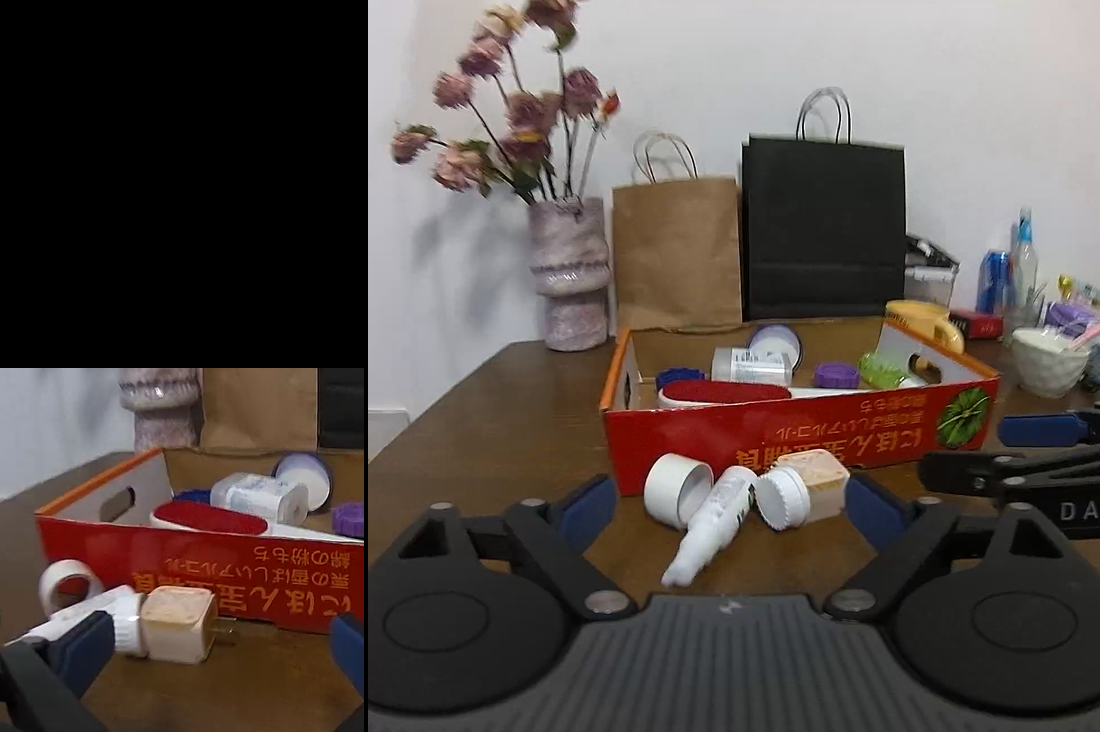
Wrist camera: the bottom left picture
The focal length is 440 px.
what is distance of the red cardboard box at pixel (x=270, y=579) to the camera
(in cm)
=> 27.0 cm
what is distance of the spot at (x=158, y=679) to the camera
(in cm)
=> 25.9 cm
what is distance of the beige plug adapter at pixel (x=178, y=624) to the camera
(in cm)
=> 25.7 cm
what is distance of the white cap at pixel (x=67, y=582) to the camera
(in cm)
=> 33.1 cm
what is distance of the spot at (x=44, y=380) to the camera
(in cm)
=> 91.7 cm
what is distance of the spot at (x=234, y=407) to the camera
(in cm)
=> 65.3 cm
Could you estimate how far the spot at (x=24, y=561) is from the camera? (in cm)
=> 43.3 cm
